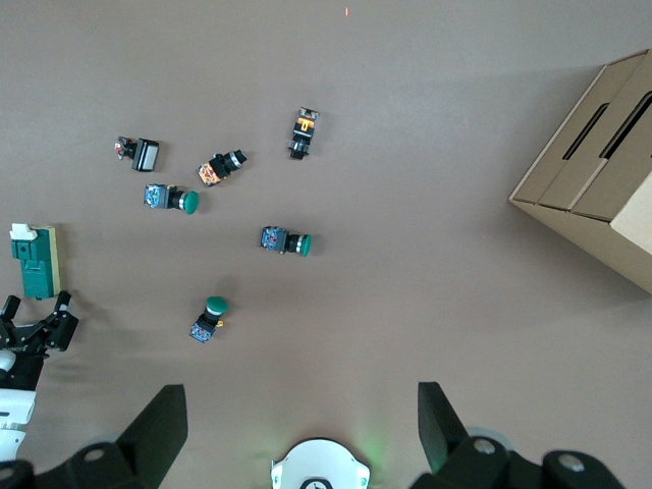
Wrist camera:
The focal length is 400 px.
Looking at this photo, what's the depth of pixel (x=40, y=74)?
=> 24.7 in
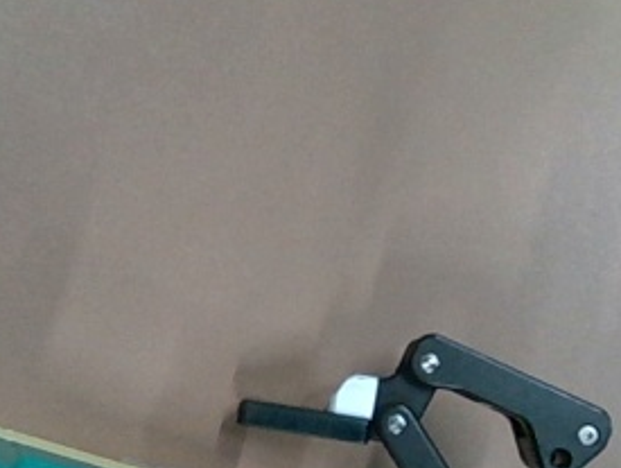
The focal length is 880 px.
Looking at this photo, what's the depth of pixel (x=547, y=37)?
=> 12.8 in
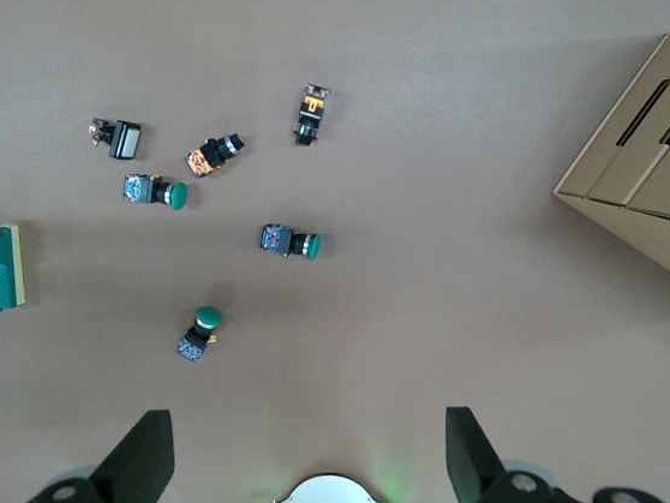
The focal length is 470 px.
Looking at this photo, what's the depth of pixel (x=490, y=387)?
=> 27.9 in
